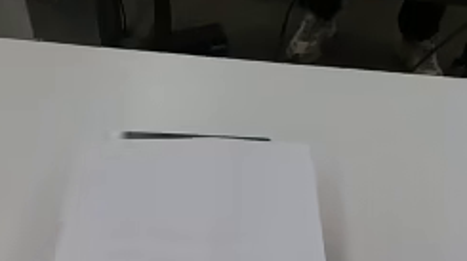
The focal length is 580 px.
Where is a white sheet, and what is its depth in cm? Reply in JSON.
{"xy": [191, 227], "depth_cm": 48.1}
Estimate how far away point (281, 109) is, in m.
0.729
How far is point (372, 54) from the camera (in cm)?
217.5
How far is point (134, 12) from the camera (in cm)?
243.6
